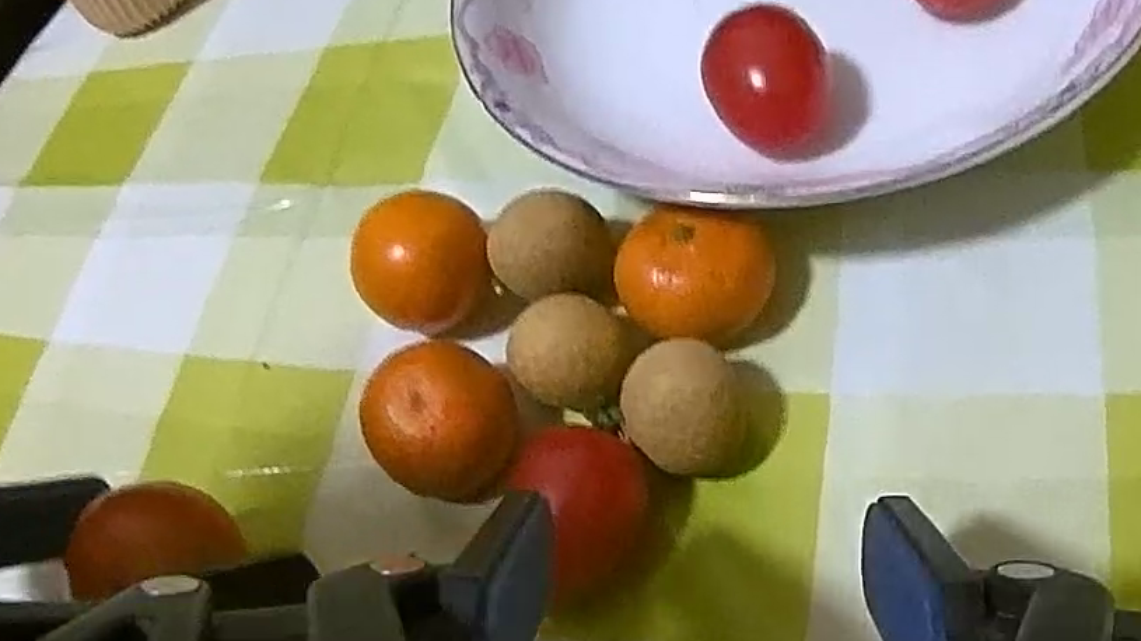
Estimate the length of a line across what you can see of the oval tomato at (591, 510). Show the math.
Physical span ≈ 3.0 cm
Edges: (557, 427), (618, 576)
Span in pixels = √((618 - 557)² + (576 - 427)²) = 161 px
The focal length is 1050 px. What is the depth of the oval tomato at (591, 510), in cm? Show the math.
Distance from the camera = focal length · physical span / span in pixels = 1050 · 3.0 / 161 = 19.6 cm
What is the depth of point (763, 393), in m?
0.211
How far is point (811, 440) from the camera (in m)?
0.203
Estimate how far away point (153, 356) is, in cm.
24.6
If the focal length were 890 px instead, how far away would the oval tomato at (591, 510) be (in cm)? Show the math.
Distance from the camera = focal length · physical span / span in pixels = 890 · 3.0 / 161 = 16.6 cm
